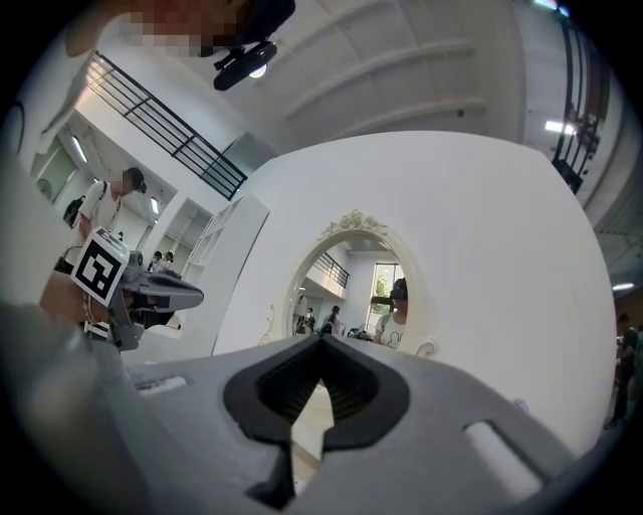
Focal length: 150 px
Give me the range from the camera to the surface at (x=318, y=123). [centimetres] 362.1 cm.
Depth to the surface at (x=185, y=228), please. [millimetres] I'd say 3093 mm.
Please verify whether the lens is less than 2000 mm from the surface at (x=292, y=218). yes
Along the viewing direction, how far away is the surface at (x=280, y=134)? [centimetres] Roughly 379.2 cm from the viewpoint.
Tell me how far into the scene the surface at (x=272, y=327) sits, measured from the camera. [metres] 0.587 m from the camera.
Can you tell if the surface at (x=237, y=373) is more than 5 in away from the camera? no
